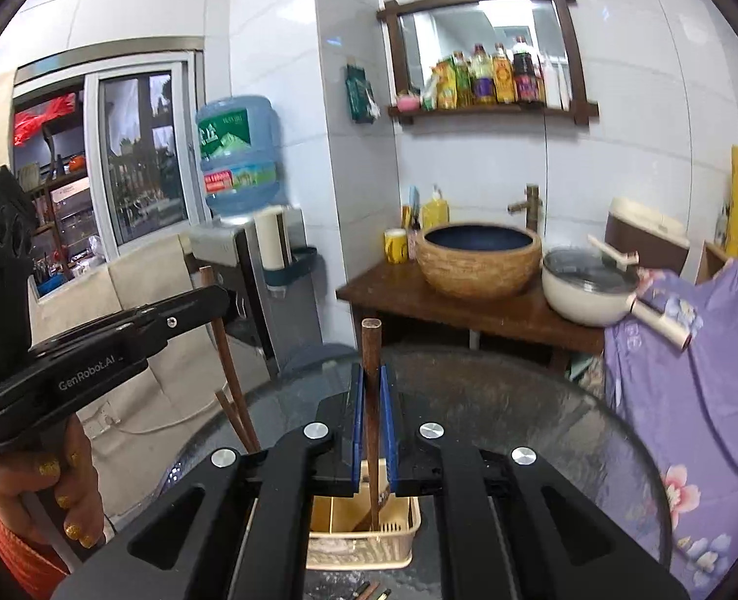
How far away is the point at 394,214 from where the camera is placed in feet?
3.887

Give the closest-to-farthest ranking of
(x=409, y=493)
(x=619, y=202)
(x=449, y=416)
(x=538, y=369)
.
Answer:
(x=409, y=493) < (x=449, y=416) < (x=538, y=369) < (x=619, y=202)

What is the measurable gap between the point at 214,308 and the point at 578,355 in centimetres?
80.4

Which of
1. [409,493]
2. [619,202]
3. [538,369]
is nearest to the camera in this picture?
[409,493]

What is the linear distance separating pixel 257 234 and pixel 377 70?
78.3cm

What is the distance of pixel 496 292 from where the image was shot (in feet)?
2.431

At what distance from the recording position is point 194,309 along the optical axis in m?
0.133

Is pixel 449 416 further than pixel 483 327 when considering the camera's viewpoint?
No

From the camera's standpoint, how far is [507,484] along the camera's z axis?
0.200 ft

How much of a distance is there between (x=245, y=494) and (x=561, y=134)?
44.74 inches

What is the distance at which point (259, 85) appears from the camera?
83.9 cm

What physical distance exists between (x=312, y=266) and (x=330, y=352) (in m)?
0.334

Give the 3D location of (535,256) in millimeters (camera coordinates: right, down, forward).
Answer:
(449, -116, 717)

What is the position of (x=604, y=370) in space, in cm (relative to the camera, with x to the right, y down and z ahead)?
(56.1, 17.2, 54.3)

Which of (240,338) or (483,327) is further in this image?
(240,338)

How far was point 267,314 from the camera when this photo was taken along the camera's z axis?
94.5 centimetres

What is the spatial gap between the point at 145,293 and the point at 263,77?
881 mm

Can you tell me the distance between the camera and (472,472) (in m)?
0.063

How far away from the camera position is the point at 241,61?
0.829 metres

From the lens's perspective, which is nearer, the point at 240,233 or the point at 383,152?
the point at 240,233

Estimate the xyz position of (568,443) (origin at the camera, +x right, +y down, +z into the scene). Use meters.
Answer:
(0.308, 0.224, 0.353)

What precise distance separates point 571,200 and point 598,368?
23.26 inches

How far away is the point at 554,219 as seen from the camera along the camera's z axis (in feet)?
2.921
